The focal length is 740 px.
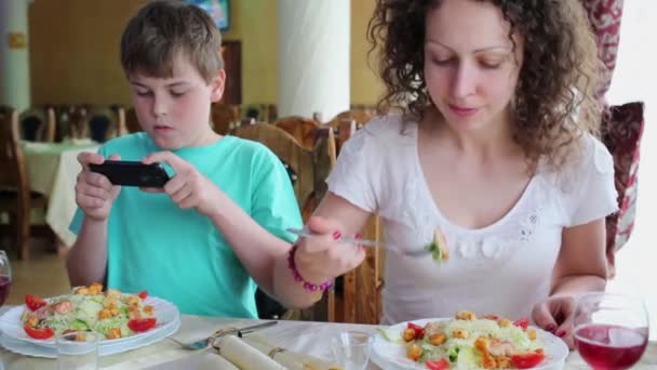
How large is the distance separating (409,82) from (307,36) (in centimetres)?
378

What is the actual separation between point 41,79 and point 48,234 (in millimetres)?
6448

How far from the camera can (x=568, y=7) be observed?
138 centimetres

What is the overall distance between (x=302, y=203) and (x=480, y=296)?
1.71 ft

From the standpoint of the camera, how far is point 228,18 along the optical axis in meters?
10.6

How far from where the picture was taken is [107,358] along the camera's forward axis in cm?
108

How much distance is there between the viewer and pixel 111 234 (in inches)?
61.0

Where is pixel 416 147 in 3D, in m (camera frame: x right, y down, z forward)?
(0.18, -0.07, 1.48)

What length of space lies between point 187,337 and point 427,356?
0.40 meters

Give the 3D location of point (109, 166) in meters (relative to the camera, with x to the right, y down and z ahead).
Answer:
(-0.38, -0.03, 1.29)

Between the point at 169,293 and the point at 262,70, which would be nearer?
the point at 169,293

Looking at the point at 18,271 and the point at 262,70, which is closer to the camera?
the point at 18,271

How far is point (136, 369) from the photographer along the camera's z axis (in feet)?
3.41

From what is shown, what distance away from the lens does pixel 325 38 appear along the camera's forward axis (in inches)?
205

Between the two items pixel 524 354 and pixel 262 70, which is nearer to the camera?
pixel 524 354

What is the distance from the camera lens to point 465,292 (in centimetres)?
142

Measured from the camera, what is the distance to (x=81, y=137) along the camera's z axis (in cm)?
590

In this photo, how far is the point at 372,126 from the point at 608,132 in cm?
82

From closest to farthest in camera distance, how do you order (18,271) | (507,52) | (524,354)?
(524,354)
(507,52)
(18,271)

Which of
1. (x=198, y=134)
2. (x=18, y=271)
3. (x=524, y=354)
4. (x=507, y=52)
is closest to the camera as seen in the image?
(x=524, y=354)

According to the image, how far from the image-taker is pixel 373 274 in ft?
5.74

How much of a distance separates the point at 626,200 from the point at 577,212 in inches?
30.1

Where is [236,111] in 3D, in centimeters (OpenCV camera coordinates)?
(-65, -51, 520)
